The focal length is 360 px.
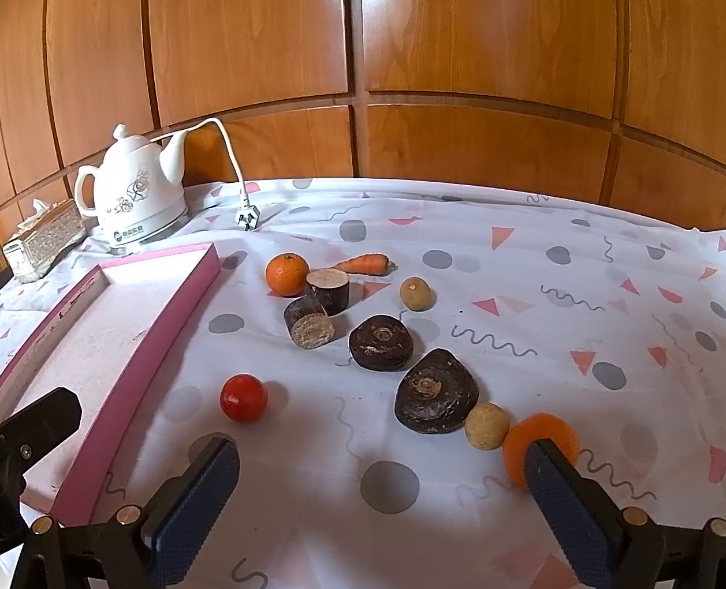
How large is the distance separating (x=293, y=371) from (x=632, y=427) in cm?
23.9

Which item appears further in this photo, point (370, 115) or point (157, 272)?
point (370, 115)

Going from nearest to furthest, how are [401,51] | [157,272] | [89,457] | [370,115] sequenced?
[89,457], [157,272], [401,51], [370,115]

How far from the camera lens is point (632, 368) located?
0.218 meters

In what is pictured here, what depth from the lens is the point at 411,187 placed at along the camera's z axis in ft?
1.647

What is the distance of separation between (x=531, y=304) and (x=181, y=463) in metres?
0.304

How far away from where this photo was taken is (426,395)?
7.53 inches

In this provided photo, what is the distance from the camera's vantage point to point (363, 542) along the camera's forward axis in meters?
0.137

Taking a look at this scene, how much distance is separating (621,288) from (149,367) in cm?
45.1

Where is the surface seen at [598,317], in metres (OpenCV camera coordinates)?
(0.216, 0.016, 0.276)

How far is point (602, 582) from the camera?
42 millimetres

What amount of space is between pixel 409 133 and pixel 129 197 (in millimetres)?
418

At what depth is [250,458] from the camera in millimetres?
178

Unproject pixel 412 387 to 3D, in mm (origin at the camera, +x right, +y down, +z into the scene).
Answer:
(29, 54, 198)

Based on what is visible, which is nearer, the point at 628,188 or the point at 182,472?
the point at 182,472

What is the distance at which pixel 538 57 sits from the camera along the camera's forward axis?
1.210ft

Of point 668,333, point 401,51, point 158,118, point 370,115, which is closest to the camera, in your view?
point 668,333

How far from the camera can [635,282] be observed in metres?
0.317

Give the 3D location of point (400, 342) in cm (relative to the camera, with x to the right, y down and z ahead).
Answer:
(2.5, 3.2, 23.1)

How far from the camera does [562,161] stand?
1.455 ft

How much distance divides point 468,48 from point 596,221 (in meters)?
0.306

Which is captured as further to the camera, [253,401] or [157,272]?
[157,272]

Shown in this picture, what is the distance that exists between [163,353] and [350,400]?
155mm
